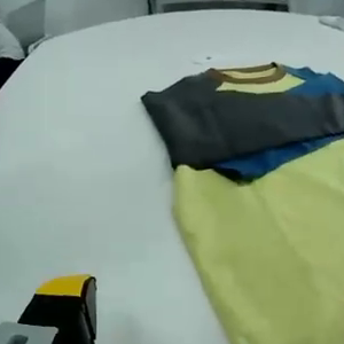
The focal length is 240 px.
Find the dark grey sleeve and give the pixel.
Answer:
[243,117]

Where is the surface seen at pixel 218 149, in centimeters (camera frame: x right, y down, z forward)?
(4.4, -2.1, 22.8)

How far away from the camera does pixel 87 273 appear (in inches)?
6.56

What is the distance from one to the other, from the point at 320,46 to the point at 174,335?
2.274ft

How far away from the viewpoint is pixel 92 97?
349 millimetres

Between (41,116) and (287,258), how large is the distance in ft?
1.220

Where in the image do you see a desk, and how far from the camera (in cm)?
(59, 112), 33.5 cm

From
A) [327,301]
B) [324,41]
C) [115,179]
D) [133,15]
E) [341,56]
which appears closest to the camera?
[327,301]

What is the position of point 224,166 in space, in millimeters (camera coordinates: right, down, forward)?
(47, -5, 215)

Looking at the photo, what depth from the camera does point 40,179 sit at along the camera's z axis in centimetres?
24.1

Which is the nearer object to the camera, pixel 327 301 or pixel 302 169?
pixel 327 301

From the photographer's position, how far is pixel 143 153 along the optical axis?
0.250 m

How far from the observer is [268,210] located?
18.4 centimetres

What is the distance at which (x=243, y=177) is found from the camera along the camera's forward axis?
0.210m

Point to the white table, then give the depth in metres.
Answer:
(47,193), 0.226 metres

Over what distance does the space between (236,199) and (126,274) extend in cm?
10.7

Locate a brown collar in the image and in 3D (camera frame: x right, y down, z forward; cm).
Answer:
[248, 75], at (11.5, -15.4, 34.9)

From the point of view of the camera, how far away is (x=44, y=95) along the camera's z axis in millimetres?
389

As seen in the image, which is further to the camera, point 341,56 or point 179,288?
point 341,56

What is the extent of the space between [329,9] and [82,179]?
67.73 inches

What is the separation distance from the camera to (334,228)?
0.162m
